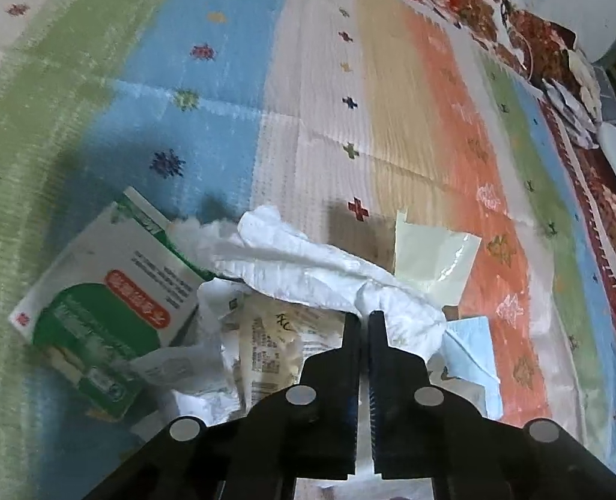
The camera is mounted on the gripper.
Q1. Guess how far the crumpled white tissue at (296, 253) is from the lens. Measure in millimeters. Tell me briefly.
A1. The crumpled white tissue at (296, 253) is at a depth of 144 mm.

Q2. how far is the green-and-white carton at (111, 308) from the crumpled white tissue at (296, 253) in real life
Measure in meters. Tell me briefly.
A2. From the crumpled white tissue at (296, 253) to the green-and-white carton at (111, 308) it is 0.09 m.

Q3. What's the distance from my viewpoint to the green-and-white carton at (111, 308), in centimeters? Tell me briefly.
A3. The green-and-white carton at (111, 308) appears at a camera distance of 15 cm.

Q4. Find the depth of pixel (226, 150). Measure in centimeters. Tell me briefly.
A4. Pixel (226, 150) sits 24 cm from the camera.

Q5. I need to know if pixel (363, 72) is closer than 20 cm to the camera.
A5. No.

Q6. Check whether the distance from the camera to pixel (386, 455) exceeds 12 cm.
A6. No.

